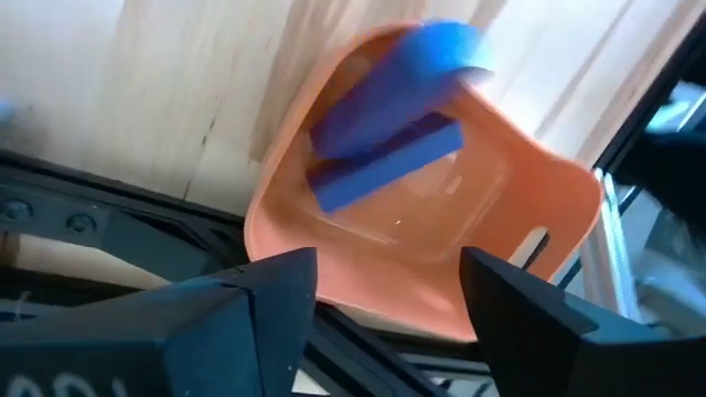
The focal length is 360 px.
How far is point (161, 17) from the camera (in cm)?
13.9
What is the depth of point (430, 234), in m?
0.216
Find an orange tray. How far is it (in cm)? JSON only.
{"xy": [501, 189], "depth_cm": 20.7}
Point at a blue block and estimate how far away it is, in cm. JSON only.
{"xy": [354, 176], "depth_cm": 16.4}
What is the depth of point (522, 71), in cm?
20.1
